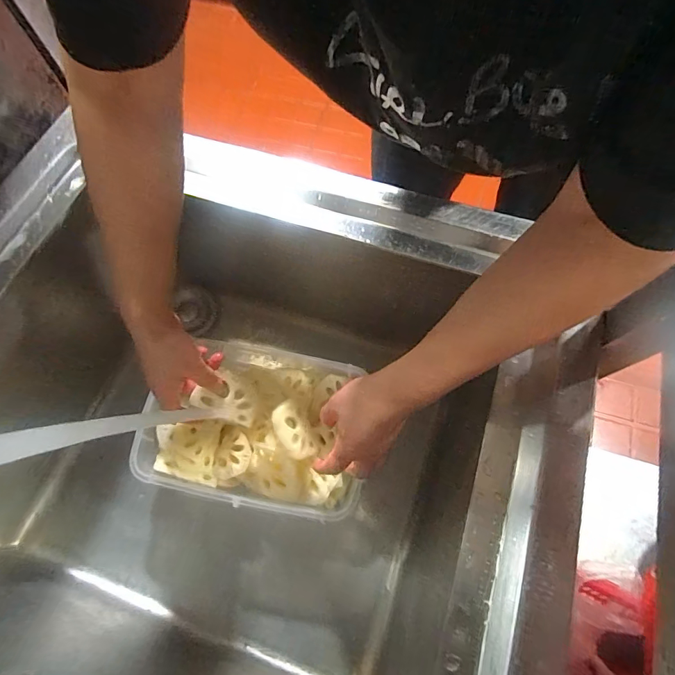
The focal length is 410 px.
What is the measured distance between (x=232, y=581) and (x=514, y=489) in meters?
0.345

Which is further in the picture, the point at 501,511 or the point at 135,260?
the point at 135,260

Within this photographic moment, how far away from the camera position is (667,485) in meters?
0.214

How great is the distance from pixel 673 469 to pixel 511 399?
0.130 metres

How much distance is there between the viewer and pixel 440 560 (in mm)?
444

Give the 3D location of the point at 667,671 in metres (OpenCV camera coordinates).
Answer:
(0.145, 0.146, 0.179)

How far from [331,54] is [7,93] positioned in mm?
386

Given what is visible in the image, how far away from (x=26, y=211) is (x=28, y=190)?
25 millimetres

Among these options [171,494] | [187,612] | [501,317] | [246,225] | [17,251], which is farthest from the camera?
[246,225]

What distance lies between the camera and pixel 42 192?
420 mm

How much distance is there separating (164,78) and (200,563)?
487 millimetres

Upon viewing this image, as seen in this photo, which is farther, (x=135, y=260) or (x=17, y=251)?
(x=17, y=251)

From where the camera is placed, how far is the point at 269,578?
1.557 feet

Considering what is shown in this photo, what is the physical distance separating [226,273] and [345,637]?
504 mm

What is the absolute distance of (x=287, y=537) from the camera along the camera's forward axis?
49.4cm

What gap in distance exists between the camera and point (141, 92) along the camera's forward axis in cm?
29.0

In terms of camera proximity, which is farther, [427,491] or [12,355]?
[427,491]

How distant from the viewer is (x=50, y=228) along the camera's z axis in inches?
16.18

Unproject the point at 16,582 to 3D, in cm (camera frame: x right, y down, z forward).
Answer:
(-34.6, 26.4, 44.0)

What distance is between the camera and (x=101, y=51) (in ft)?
0.846

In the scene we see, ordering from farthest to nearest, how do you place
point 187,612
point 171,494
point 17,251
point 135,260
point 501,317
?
point 171,494 > point 187,612 > point 17,251 > point 135,260 > point 501,317

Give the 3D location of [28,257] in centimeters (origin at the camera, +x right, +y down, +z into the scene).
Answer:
(-29.8, -7.7, 39.5)

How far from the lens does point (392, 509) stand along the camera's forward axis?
49.5cm
